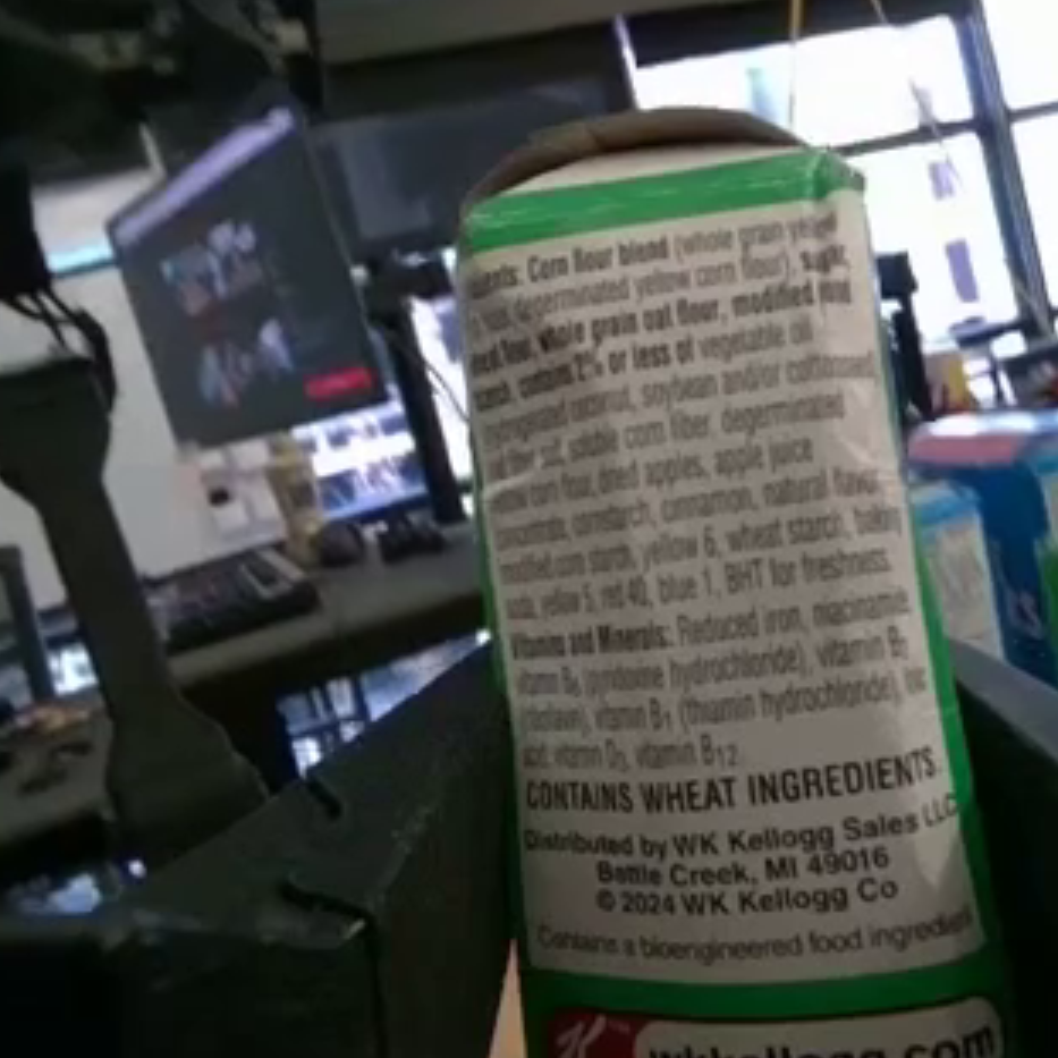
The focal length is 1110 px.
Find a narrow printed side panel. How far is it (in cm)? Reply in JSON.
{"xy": [709, 726], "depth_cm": 8.1}
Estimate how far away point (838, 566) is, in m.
0.081
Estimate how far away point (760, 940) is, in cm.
7.9
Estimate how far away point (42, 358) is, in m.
0.659
